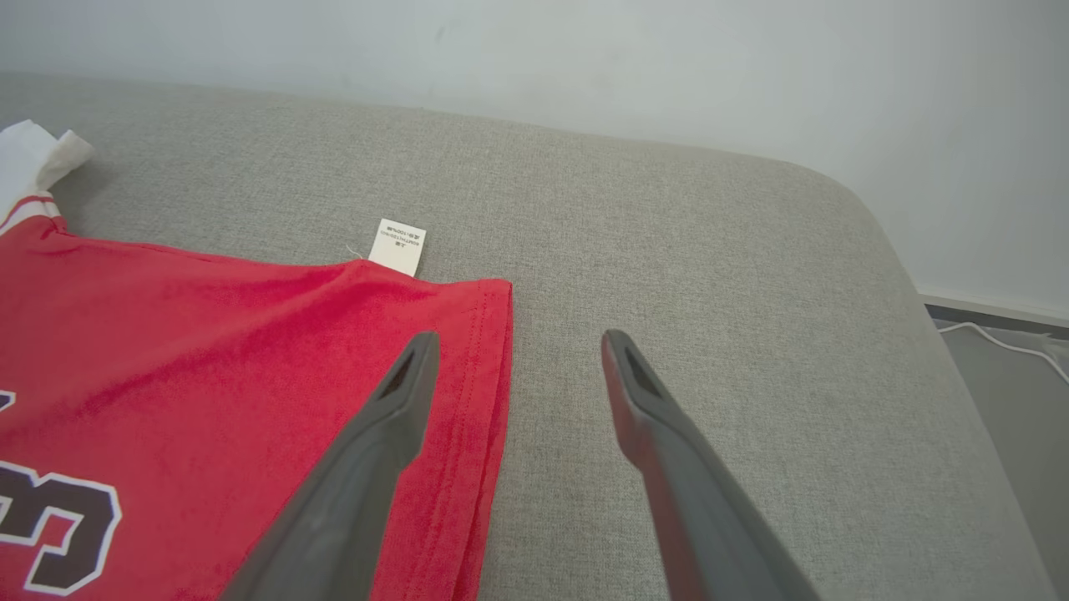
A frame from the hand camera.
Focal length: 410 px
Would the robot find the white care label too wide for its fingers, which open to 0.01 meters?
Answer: Yes
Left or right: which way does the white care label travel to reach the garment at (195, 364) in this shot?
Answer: Left
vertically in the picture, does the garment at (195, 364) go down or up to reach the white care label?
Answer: Up
